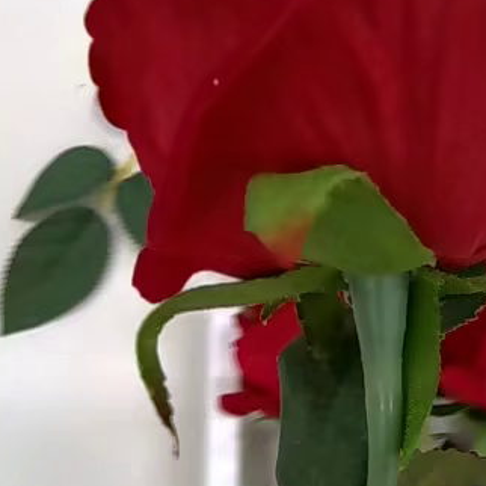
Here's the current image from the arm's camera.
Prompt: With pixel columns counted from the left edge, is the dark green leaf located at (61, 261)'s column minus the centre column positive or negative?
Response: negative

Prompt: Which side border of the image, left or right, has less space between it and the dark green leaf?
Response: left

